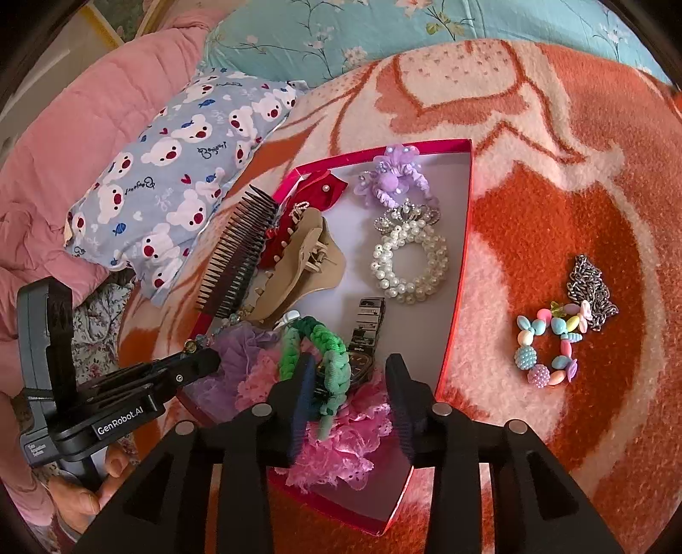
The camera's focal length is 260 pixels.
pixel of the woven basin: woven basin not found
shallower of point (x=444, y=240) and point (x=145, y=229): point (x=444, y=240)
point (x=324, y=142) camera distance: 35.3 centimetres
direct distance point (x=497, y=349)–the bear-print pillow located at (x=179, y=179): 46.9 centimetres
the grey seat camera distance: no grey seat in this image
